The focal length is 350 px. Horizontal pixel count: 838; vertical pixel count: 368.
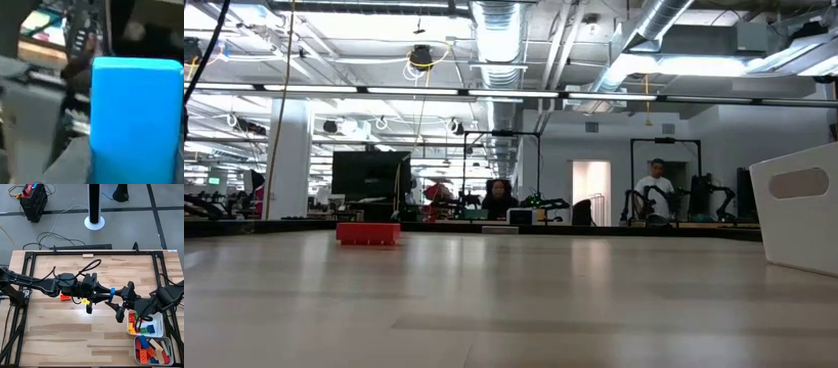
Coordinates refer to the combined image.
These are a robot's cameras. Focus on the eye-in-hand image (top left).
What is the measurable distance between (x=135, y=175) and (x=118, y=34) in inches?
3.11

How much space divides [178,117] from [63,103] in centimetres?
7.6

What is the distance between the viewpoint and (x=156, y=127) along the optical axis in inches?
3.65

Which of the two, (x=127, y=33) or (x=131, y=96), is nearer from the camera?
(x=131, y=96)

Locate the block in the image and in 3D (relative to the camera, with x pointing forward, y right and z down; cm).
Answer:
(139, 167), at (9.5, 1.3, 2.0)

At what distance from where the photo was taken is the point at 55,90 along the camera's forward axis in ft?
0.557

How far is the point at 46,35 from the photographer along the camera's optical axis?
6.975 ft

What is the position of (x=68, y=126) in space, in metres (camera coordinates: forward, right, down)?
(0.172, -0.011, 0.017)

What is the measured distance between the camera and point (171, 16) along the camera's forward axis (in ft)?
0.475

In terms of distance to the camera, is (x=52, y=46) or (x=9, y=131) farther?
(x=52, y=46)

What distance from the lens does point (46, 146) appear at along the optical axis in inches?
5.94

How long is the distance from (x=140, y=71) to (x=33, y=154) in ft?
0.251

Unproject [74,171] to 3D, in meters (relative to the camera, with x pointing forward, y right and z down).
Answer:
(0.080, -0.004, 0.018)

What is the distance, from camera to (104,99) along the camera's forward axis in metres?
0.092

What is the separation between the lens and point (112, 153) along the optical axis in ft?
0.310

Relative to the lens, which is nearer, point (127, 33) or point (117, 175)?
point (117, 175)

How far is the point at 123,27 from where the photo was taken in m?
0.154
